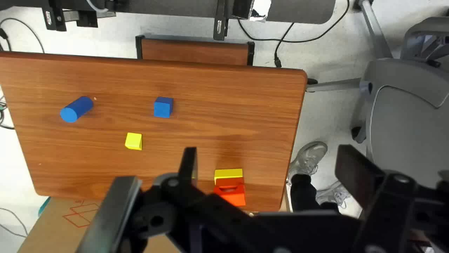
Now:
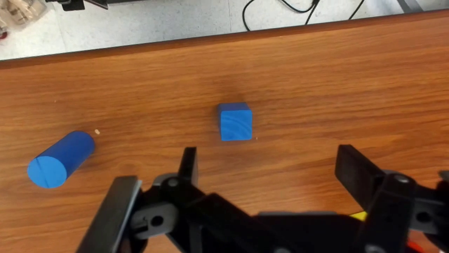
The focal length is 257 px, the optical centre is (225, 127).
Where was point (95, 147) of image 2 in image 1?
[93, 106]
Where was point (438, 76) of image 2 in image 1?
[278, 104]
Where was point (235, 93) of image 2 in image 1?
[167, 92]
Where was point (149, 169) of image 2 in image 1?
[119, 122]
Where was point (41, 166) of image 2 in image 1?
[66, 112]
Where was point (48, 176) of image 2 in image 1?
[69, 116]
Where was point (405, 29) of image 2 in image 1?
[259, 77]
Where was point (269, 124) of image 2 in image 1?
[185, 111]
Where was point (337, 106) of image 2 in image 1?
[222, 109]
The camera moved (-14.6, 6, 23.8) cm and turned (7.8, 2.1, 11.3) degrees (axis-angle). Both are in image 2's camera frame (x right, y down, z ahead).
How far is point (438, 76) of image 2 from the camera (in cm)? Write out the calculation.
In image 1: (278, 104)
Lens distortion: small
Without the rotation = (278, 104) rotated by (-7.8, -2.1, -11.3) degrees = (266, 130)
Parallax in x = 266 - 438 = -172 px
Pixels from centre = 266 - 225 = 41 px
Depth = (focal length · move right - pixels from centre · move ahead) / parallax = (257 · (-14.6) - 41 · 23.8) / (-172) = (-3752.2 - 975.8) / (-172) = -4728 / (-172) = 27.5 cm
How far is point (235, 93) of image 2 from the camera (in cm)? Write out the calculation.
In image 1: (167, 92)
Lens distortion: small
Without the rotation = (167, 92) rotated by (-7.8, -2.1, -11.3) degrees = (155, 140)
Parallax in x = 155 - 235 = -80 px
Pixels from centre = 155 - 225 = -70 px
Depth = (focal length · move right - pixels from centre · move ahead) / parallax = (257 · (-14.6) - (-70) · 23.8) / (-80) = (-3752.2 - (-1666)) / (-80) = -2086.2 / (-80) = 26.1 cm
